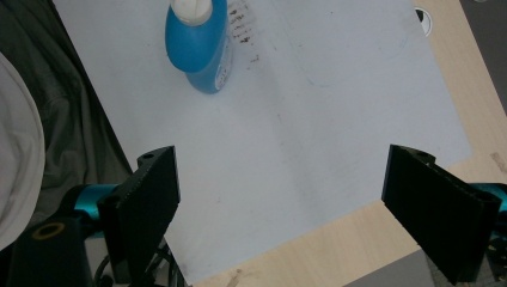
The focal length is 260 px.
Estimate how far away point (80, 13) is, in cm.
38.5
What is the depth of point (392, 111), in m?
0.41
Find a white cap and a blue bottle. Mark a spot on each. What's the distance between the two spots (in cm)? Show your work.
White cap: at (189, 14), depth ≈ 20.7 cm
Blue bottle: at (197, 41), depth ≈ 22.9 cm
Difference across the image ≈ 1.2 cm
Depth difference = 22.9 - 20.7 = 2.2 cm
Straight-line distance = √(difference across the image² + depth difference²) = √(1.2² + 2.2²) = 2.5 cm
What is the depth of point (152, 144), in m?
0.39
